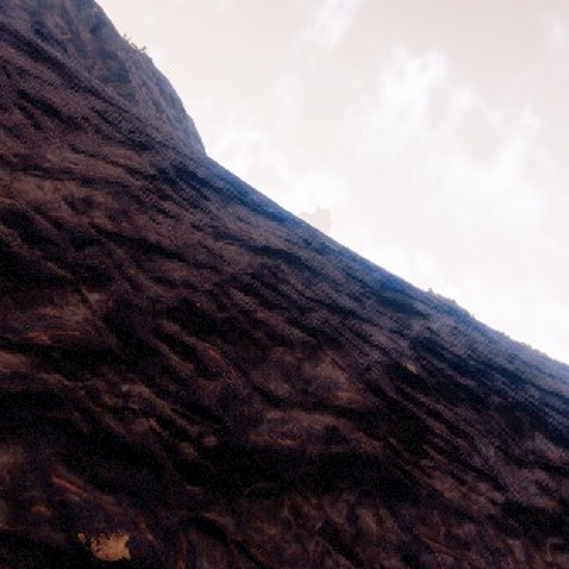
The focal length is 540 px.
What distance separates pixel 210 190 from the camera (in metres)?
9.68

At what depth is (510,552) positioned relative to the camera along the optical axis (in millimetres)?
5411

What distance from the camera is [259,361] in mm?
6077

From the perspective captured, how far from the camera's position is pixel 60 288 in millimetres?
5493

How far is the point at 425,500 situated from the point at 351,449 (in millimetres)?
733

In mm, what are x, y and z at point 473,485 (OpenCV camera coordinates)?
(1787, 1904, 6039)

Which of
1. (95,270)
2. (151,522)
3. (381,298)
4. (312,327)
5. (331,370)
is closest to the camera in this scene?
(151,522)

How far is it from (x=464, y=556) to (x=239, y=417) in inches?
82.3

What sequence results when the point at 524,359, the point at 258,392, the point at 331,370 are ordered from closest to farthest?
the point at 258,392
the point at 331,370
the point at 524,359

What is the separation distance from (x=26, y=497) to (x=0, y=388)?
39.8 inches

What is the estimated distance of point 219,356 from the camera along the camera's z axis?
19.0 ft

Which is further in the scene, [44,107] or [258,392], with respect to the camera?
[44,107]

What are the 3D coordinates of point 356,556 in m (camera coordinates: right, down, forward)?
(0.48, 1.96, 4.49)

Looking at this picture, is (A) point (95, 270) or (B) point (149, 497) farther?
(A) point (95, 270)

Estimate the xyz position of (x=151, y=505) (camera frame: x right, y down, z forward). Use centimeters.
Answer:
(-95, 152, 396)

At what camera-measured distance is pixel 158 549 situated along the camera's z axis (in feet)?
12.1

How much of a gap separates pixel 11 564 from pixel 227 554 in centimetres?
144

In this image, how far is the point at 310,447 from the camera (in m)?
5.31

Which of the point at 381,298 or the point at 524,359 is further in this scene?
the point at 524,359

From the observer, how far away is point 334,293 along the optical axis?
8.56 meters

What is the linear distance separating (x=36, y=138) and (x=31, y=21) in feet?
49.5

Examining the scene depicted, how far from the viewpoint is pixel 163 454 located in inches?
174

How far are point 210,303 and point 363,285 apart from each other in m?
3.85
